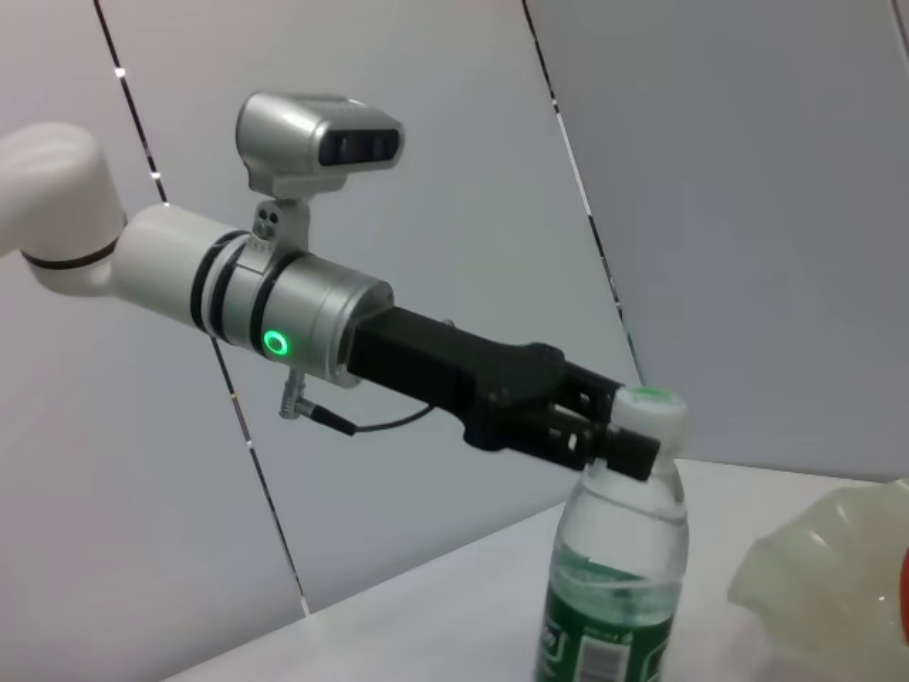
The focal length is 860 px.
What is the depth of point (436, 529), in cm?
86.3
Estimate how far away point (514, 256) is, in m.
0.89
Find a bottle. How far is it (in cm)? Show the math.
Position in the image: (619, 554)
Edge pixels: (559, 529), (686, 548)
Size in pixels = √((686 − 559)² + (548 − 529)²) = 128 px
Actual size ≈ 5.9 cm
Depth = focal length × actual size / size in pixels = 860 × 5.9 / 128 = 39.6 cm
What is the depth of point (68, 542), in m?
0.76
